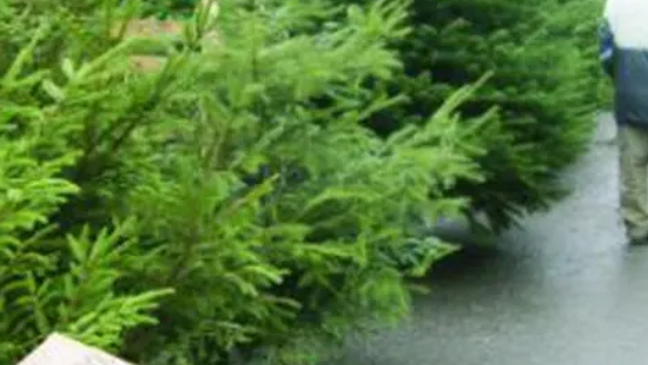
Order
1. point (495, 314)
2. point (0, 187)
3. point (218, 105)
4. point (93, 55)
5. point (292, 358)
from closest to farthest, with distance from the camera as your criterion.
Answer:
point (0, 187) < point (93, 55) < point (218, 105) < point (292, 358) < point (495, 314)

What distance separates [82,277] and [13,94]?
479 mm

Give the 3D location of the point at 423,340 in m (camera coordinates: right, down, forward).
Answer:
(0.50, 0.79, 6.13)

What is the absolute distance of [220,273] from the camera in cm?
371

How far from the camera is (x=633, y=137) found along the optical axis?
769cm

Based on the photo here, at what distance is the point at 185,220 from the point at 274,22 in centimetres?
103

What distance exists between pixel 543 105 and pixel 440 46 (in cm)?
75

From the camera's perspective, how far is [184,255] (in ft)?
11.9

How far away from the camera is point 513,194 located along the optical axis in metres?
7.21

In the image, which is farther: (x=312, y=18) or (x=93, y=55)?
(x=312, y=18)

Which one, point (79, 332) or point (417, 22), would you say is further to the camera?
point (417, 22)

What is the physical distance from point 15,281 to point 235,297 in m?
1.37

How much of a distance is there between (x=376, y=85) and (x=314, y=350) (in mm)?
1389

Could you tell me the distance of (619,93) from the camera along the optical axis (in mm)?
7668

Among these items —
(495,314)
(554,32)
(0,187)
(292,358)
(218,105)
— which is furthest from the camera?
(554,32)

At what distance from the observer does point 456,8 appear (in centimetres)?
679

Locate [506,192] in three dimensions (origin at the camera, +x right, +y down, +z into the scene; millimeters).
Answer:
(1081, 61, 7198)

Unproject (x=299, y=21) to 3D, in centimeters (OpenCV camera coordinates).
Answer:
(-9, -61, 457)

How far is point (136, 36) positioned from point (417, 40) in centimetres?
373

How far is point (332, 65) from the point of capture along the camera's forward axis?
14.3 feet

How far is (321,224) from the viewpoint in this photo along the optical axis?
4.49 m

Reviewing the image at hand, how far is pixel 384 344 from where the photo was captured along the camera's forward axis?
6.06 metres

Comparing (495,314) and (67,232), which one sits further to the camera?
(495,314)
